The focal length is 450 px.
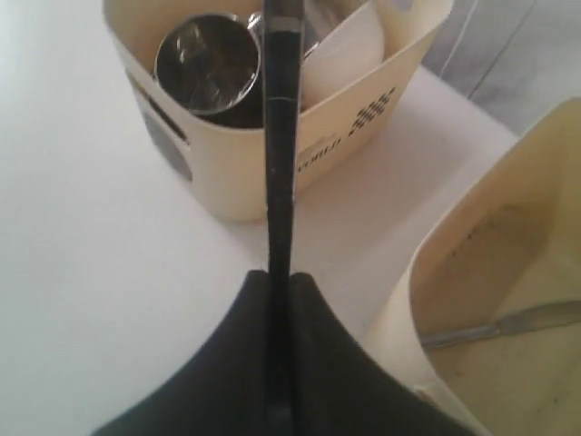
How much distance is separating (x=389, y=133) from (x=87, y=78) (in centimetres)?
34.6

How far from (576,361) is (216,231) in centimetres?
31.7

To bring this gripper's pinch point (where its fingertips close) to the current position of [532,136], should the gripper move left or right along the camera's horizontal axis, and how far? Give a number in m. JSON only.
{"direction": "right", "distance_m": 0.169}

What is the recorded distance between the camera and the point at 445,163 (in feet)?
1.54

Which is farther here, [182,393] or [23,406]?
[23,406]

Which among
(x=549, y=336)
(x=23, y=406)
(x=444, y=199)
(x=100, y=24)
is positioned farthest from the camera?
(x=100, y=24)

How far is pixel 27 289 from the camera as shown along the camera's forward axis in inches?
14.77

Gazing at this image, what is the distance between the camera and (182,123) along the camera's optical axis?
287 millimetres

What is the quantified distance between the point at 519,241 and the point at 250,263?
0.819 feet

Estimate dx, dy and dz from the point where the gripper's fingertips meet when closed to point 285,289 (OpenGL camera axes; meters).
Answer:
(0.000, 0.009, 0.008)

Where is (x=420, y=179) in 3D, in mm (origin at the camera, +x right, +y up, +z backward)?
(134, 19, -456)

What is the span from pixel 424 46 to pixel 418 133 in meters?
0.14

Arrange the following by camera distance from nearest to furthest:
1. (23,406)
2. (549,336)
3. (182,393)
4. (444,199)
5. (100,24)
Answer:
1. (182,393)
2. (23,406)
3. (549,336)
4. (444,199)
5. (100,24)

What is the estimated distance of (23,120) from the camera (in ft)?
1.56

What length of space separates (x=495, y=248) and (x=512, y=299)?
4.8cm

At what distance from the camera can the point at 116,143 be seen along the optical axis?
463mm

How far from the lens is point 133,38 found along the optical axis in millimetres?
333

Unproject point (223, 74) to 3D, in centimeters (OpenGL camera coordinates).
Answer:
(-5.3, 10.2, -36.8)

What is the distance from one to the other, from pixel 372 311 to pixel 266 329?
301 mm

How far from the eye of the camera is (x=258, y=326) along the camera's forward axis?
3.62 inches

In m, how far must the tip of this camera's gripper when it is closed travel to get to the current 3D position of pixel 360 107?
0.26

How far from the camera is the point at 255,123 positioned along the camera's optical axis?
0.33 metres

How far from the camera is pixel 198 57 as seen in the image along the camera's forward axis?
36.1cm

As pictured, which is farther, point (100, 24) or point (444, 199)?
point (100, 24)

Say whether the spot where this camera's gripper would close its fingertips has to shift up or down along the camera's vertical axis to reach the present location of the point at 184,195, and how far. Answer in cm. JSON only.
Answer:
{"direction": "up", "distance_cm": 3.4}

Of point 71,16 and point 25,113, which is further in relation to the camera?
point 71,16

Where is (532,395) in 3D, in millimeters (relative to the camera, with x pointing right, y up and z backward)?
(187, -151, -346)
